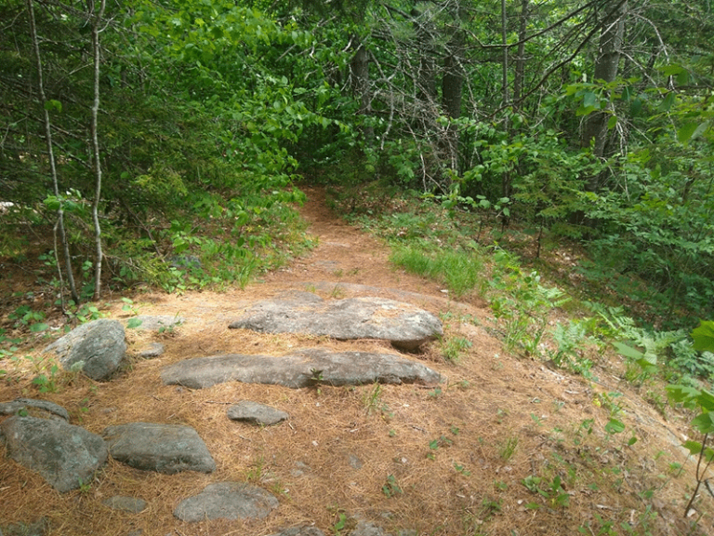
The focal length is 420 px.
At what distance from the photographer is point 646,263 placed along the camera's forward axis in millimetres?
7805

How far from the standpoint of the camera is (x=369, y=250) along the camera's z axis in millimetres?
7672

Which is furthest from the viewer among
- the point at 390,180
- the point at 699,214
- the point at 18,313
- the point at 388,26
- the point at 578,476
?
the point at 390,180

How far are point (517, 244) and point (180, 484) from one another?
816cm

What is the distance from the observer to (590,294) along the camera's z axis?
7859mm

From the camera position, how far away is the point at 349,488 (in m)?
2.58

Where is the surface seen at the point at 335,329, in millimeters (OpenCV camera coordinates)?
(-218, 617, 4188)

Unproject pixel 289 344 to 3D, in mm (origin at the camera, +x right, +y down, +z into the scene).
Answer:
(-629, 715, 3916)

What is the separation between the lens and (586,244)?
8.66 meters

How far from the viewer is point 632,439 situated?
3121 mm

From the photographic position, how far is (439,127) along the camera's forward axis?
795cm

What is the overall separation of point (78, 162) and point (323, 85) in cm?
357

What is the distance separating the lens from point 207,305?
4734 millimetres

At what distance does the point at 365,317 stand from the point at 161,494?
2521 millimetres

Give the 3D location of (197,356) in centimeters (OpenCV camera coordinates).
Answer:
(-138, 77, 365)

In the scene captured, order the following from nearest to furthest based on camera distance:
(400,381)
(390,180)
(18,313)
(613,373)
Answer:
(400,381) < (18,313) < (613,373) < (390,180)

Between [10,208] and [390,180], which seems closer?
[10,208]

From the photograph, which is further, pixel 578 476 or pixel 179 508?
pixel 578 476

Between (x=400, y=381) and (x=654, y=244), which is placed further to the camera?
(x=654, y=244)

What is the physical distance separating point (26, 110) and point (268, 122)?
2.33 meters

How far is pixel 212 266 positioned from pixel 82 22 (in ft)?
9.89

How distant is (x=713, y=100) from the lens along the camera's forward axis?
2.14 m

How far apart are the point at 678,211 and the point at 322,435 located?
6.65 m
